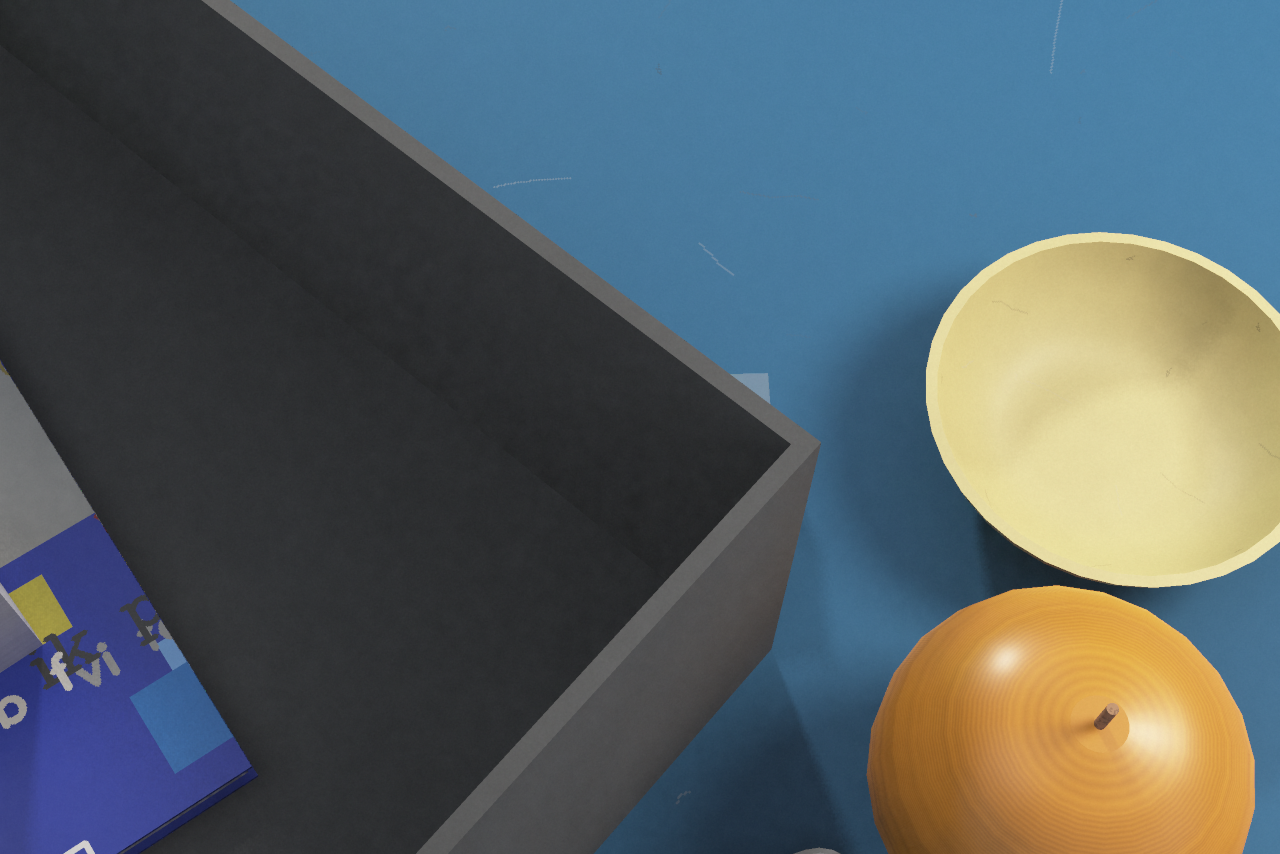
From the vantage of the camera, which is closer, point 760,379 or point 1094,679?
point 1094,679

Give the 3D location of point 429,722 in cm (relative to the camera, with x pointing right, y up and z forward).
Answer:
(-5.2, -7.3, 42.2)

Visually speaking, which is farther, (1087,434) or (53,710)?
(1087,434)

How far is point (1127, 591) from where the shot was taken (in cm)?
44.3

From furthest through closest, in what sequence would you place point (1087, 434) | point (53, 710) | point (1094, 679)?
point (1087, 434)
point (53, 710)
point (1094, 679)

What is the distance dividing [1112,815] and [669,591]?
10.5 cm

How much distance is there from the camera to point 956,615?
0.384 metres

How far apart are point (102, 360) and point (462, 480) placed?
10.6cm

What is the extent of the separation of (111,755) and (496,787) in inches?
5.97

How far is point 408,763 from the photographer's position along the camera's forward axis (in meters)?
0.418

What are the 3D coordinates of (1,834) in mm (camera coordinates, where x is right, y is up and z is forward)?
(-150, -96, 400)

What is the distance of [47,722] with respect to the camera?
0.412 meters

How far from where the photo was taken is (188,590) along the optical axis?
43.7 centimetres

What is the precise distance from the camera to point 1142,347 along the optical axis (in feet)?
1.537

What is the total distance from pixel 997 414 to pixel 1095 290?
4.4 centimetres

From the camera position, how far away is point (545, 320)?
369 mm

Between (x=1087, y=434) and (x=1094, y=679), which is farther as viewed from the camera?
(x=1087, y=434)

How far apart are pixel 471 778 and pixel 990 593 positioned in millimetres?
141

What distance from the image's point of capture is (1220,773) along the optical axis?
35.1 centimetres

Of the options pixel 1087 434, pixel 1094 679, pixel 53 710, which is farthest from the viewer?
pixel 1087 434

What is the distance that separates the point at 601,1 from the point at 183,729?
256 mm

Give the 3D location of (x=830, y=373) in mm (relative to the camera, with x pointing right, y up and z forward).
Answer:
(53, 15, 471)

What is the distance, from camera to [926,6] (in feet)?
1.737
